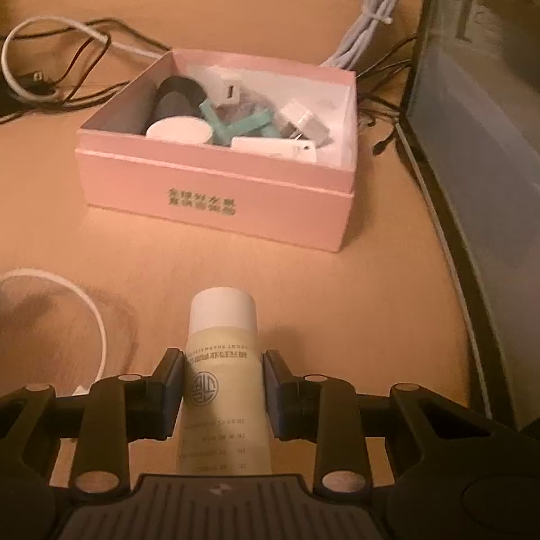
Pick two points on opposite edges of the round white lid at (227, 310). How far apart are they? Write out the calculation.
Physical span ≈ 2.3 cm
Opposite edges: (190, 310), (255, 310)
Span in pixels = 255 − 190 = 65 px
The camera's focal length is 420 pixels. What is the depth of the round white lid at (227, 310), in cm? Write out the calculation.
Depth = focal length × physical span ÷ span in pixels = 420 × 2.3 ÷ 65 = 14.9 cm
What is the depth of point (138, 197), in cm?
30.5
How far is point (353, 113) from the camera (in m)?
0.309
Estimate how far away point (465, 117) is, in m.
0.254
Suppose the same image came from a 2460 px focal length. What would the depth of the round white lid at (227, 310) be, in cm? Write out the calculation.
Depth = focal length × physical span ÷ span in pixels = 2460 × 2.3 ÷ 65 = 87.0 cm
